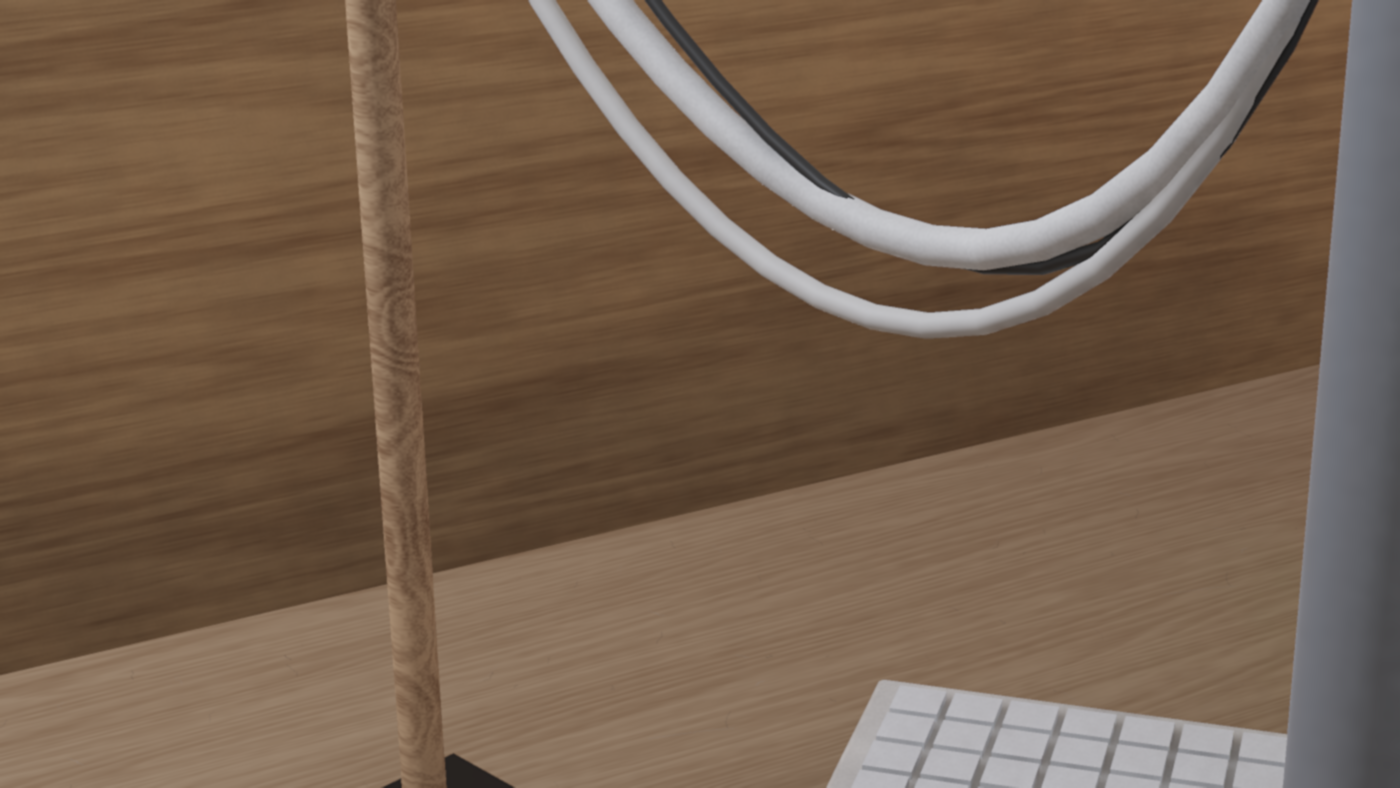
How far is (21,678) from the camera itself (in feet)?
2.770

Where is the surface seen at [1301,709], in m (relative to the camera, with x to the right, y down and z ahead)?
(0.115, 0.060, 0.448)

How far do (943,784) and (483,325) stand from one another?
1.186 ft

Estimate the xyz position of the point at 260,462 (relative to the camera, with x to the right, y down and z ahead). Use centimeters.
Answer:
(-18.5, 2.9, 98.7)

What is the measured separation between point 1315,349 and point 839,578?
0.456 m

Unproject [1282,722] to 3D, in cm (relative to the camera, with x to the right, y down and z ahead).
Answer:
(19.9, 11.2, 80.2)

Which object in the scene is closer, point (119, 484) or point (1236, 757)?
point (1236, 757)

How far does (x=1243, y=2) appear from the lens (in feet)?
3.800

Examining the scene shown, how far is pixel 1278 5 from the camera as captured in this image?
419 mm

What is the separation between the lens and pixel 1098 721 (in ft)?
2.527

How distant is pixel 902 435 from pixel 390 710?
0.397m

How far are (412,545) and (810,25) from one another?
0.447 metres

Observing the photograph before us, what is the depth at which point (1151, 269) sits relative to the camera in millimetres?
1186

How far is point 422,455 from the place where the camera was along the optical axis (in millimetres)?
665

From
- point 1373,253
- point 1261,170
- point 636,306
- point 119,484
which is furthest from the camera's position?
point 1261,170

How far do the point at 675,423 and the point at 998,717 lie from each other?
33.3 centimetres

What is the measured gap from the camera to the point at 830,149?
1.071 meters

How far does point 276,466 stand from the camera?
0.991 m

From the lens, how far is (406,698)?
689 millimetres

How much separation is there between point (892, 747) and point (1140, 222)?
1.102ft

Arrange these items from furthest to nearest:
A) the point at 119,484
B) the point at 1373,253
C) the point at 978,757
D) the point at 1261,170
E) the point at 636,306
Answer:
the point at 1261,170, the point at 636,306, the point at 119,484, the point at 978,757, the point at 1373,253

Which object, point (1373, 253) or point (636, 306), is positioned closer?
point (1373, 253)
